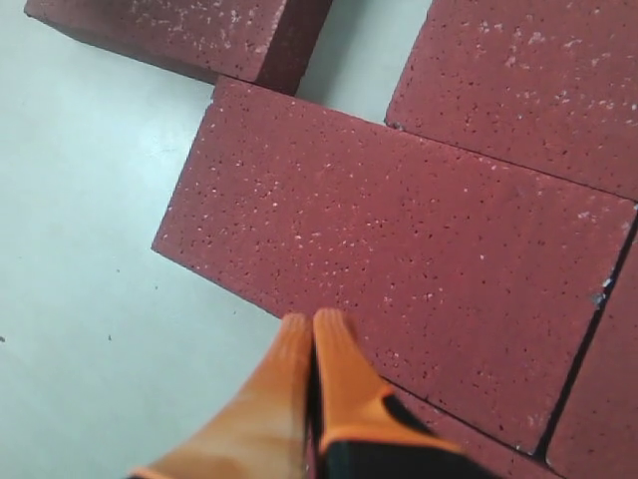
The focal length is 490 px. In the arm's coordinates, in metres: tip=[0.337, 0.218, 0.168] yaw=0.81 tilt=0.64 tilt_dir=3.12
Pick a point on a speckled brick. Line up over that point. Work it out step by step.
Speckled brick: pixel (471, 261)
Where the gripper would land: (435, 310)
Offset right in the image ≈ 0.017 m
Offset up in the image ≈ 0.024 m
Image right, in the arm's axes = (cos(yaw), sin(yaw)) = (cos(0.81), sin(0.81)) = (0.689, 0.724)
Image up, in the arm's axes = (-sin(yaw), cos(yaw)) = (-0.724, 0.689)
Move = offset right * image right + offset up * image up = 0.017 * (0.689, 0.724) + 0.024 * (-0.724, 0.689) = (-0.006, 0.029) m
New position = tip + move = (0.337, 0.218) + (-0.006, 0.029) = (0.331, 0.247) m
Length of the move = sqrt((-0.006)^2 + 0.029^2) = 0.030 m
Already lined up (within 0.02 m)? 0.030 >= 0.02, so no
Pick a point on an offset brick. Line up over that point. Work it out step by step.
Offset brick: pixel (594, 443)
Where the gripper would land: (435, 310)
Offset right in the image ≈ 0.065 m
Offset up in the image ≈ -0.051 m
Image right, in the arm's axes = (cos(yaw), sin(yaw)) = (cos(0.81), sin(0.81)) = (0.689, 0.724)
Image up, in the arm's axes = (-sin(yaw), cos(yaw)) = (-0.724, 0.689)
Move = offset right * image right + offset up * image up = 0.065 * (0.689, 0.724) + (-0.051) * (-0.724, 0.689) = (0.082, 0.012) m
New position = tip + move = (0.337, 0.218) + (0.082, 0.012) = (0.419, 0.230) m
Length of the move = sqrt(0.082^2 + 0.012^2) = 0.083 m
Already lined up (within 0.02 m)? 0.083 >= 0.02, so no
